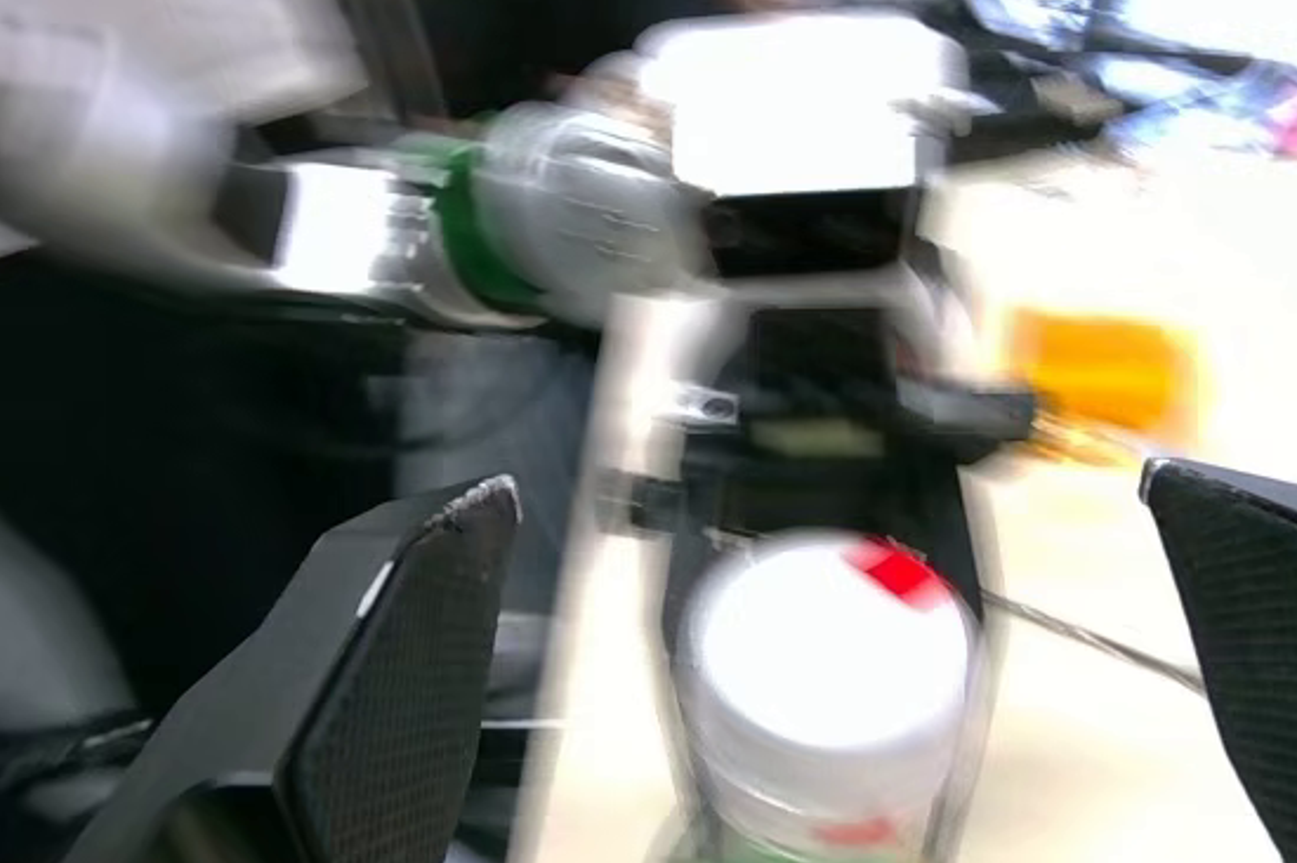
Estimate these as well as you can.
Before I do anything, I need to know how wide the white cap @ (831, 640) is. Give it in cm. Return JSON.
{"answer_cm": 3.0}

